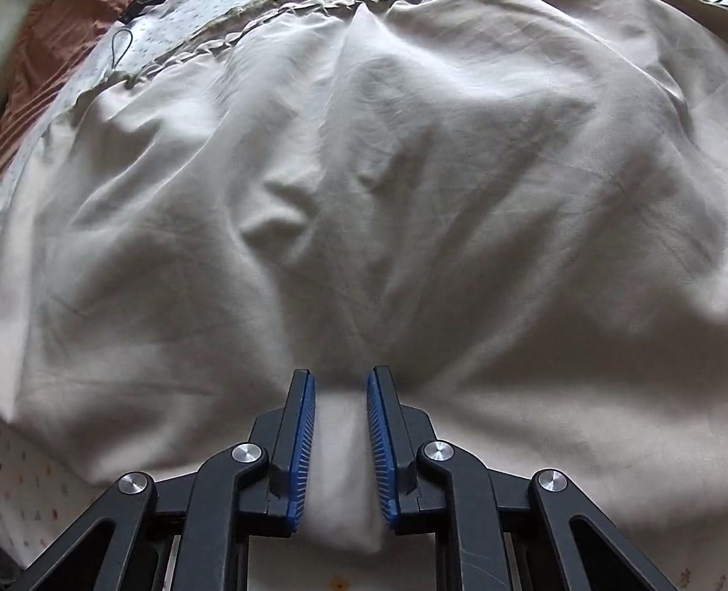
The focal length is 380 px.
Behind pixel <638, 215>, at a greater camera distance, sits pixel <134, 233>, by 35 millimeters.
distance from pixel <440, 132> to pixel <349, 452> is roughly 110 millimeters
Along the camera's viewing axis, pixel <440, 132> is 123 millimeters out.
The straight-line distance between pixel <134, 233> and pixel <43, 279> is 92 millimeters.
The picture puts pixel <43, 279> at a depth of 160 millimeters.
